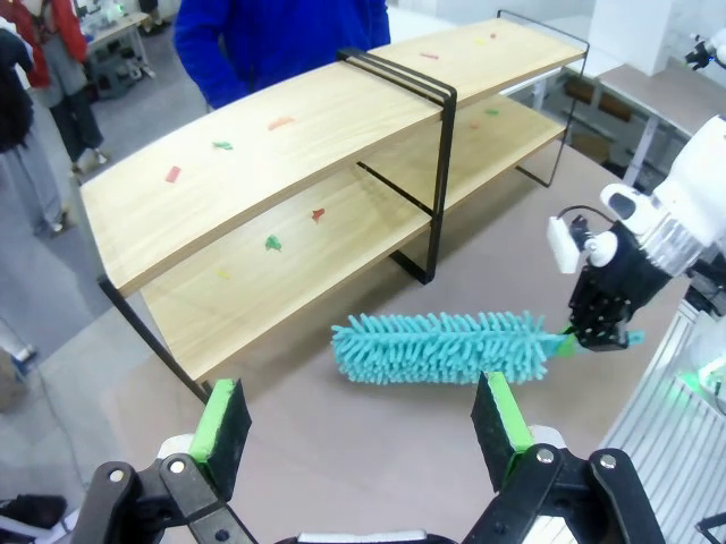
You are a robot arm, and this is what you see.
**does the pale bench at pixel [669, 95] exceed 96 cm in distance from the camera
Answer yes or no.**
Yes.

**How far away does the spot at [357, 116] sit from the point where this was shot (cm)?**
43.7 cm.

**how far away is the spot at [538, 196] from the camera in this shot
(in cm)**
84.1 cm.

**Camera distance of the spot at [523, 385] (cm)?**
58.9 cm.

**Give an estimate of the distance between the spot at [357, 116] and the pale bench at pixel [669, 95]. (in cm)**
189.0 cm.

